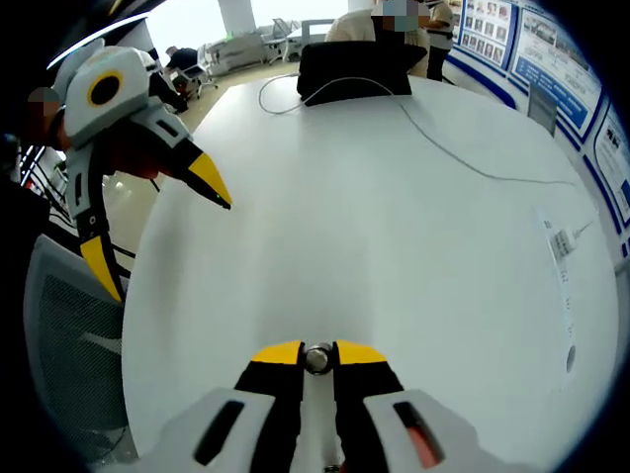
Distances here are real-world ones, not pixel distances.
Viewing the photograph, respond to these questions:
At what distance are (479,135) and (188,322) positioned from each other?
502 millimetres

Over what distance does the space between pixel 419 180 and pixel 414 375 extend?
19.7 cm

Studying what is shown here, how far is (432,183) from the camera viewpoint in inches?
8.08

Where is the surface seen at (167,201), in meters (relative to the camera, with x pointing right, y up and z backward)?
(-0.206, 0.051, -0.235)

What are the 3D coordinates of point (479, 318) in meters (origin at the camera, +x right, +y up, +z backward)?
(0.146, -0.071, -0.132)

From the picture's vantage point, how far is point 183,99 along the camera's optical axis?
215.0 centimetres

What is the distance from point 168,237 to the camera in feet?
0.669

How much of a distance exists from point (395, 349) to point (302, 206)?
15.4 cm

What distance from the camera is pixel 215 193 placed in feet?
0.463

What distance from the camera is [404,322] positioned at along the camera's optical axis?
143 mm

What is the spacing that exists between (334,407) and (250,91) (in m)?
0.569

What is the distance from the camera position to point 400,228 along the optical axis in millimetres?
182

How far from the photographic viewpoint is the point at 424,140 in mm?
244

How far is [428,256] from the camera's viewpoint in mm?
166

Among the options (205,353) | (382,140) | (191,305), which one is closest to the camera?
(205,353)

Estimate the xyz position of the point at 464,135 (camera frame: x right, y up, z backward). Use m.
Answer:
(0.249, 0.175, -0.253)

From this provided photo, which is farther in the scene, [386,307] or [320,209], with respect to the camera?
[320,209]

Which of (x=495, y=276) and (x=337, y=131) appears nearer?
(x=495, y=276)

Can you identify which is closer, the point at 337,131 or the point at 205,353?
the point at 205,353

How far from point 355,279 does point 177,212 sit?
0.738ft

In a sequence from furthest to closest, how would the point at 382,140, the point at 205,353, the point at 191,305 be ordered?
the point at 382,140, the point at 191,305, the point at 205,353

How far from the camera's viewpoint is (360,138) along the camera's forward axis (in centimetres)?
25.1

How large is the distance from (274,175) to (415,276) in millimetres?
181
